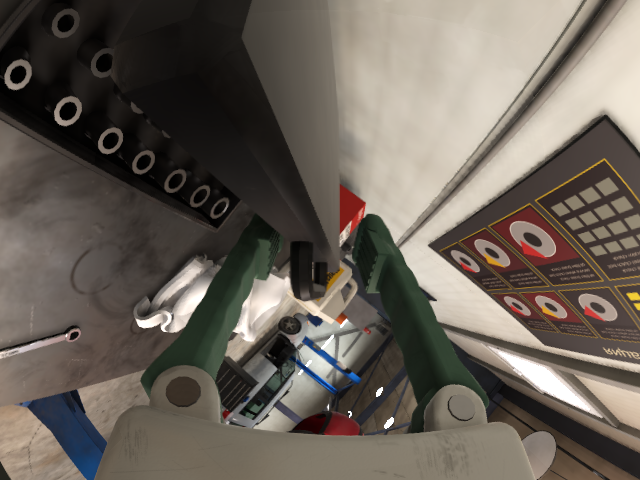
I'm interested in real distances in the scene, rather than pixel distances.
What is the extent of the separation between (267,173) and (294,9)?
1.91 inches

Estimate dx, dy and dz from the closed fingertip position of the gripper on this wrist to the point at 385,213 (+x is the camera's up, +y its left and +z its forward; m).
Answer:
(0.126, -0.322, 1.237)

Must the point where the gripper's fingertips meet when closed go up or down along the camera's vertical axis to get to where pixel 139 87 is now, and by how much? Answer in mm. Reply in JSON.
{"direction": "up", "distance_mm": 16}

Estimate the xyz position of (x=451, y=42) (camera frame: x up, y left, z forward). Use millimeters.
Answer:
(324, -216, 371)

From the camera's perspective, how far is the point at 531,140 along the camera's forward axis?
0.417 metres

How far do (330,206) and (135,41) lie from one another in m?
0.177

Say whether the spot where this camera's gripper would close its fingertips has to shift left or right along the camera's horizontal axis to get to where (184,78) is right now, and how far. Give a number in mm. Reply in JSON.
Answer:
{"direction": "left", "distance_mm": 17}

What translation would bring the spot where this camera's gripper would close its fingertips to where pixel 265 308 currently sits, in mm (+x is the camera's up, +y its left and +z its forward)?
(-153, 118, 440)

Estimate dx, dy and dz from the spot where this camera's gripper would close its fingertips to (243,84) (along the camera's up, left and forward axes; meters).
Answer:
(0.018, 0.011, -0.139)

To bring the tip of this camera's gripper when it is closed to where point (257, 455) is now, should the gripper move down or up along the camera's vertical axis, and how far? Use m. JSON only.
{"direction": "down", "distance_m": 0.045}

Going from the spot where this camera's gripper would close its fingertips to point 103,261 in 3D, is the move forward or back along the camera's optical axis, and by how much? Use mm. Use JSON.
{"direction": "forward", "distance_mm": 110}

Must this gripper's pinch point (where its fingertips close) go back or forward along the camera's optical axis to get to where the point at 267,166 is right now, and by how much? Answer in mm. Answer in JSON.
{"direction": "back", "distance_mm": 116}

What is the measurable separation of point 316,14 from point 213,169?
11.5 centimetres

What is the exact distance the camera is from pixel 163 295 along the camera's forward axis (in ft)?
1.411

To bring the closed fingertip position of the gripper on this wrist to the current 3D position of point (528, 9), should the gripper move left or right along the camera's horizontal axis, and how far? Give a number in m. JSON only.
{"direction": "right", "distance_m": 0.269}

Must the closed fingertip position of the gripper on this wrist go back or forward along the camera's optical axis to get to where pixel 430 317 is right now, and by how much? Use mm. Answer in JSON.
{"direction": "back", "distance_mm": 70}

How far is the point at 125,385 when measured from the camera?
2300 millimetres

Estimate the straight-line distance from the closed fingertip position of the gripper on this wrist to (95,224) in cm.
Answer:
24.9

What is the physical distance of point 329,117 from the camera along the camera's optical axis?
20.2cm

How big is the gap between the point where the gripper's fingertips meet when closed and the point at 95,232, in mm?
255
